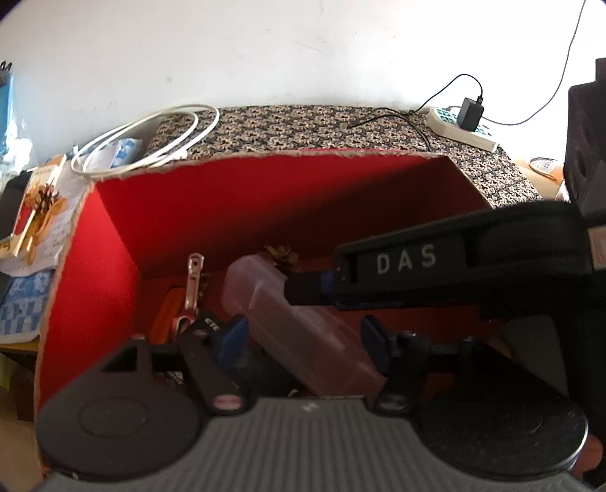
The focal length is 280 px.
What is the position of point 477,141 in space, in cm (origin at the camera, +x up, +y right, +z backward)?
(23.6, 35.0, -50.2)

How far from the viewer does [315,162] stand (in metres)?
0.197

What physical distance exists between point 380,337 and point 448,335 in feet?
0.546

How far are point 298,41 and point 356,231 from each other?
420 mm

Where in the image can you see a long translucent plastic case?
[288, 314]

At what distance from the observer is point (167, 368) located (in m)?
0.085

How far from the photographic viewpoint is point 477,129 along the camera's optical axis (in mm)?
509

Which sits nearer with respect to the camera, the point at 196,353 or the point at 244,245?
the point at 196,353

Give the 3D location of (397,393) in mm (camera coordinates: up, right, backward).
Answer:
(-36, 21, -63)

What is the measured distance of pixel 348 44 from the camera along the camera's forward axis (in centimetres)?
44.5

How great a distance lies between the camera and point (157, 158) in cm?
34.3

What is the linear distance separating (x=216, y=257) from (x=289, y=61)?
17.10 inches

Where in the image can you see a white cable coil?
(147, 136)

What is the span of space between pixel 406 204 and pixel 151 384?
0.245 metres

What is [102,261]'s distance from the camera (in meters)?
0.151

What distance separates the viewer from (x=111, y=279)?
16.2 centimetres

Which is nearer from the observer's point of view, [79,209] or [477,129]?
[79,209]

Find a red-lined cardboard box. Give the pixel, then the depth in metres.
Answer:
[235,196], 0.200 metres

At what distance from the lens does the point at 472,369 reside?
0.231 feet

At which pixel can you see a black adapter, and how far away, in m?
(465, 120), 0.473 m

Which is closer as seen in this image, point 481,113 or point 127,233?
point 127,233
